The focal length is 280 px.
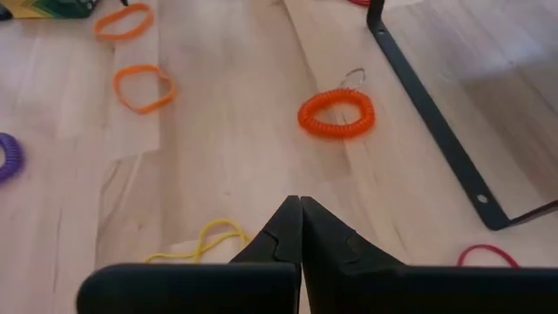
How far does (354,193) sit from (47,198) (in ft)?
0.753

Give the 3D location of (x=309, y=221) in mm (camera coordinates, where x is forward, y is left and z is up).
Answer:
(82, -10, -18)

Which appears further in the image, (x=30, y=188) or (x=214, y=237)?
(x=30, y=188)

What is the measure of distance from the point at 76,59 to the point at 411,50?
1.083 ft

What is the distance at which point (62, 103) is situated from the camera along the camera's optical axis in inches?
10.21

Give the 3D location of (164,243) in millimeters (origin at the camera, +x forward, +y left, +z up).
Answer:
(189, 75, -57)

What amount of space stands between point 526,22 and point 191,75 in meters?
0.313

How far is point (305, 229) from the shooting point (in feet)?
0.273

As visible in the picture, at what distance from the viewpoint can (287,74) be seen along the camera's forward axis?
0.252 metres

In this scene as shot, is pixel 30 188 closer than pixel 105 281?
No

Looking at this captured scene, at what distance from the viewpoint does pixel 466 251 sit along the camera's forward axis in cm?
16.9

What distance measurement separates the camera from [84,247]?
19.2cm

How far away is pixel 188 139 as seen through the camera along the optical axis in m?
0.228

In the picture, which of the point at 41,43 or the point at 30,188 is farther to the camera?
the point at 41,43

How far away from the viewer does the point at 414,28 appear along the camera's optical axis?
0.266m

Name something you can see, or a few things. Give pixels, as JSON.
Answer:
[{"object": "yellow rubber band", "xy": [205, 240]}]

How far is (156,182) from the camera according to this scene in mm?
212

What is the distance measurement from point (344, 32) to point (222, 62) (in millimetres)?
121
